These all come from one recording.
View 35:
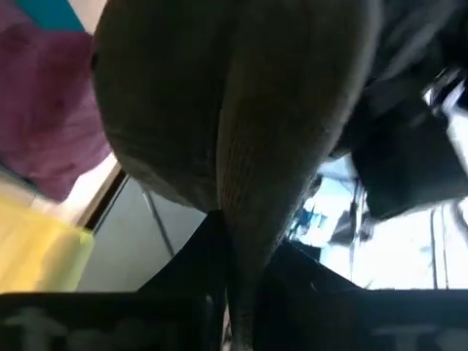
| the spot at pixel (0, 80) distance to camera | 0.26 metres |
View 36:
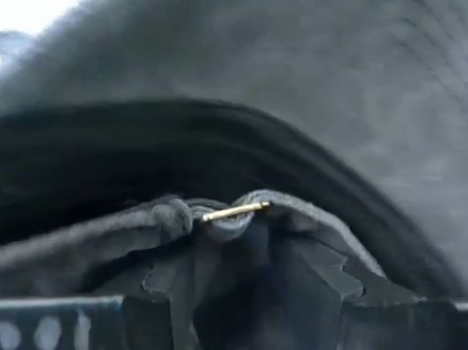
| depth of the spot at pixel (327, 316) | 0.07 metres |
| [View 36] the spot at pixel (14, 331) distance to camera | 0.03 metres |
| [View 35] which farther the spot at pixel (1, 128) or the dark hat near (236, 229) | the spot at pixel (1, 128) |
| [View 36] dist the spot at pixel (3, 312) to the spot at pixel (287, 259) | 0.07 metres |
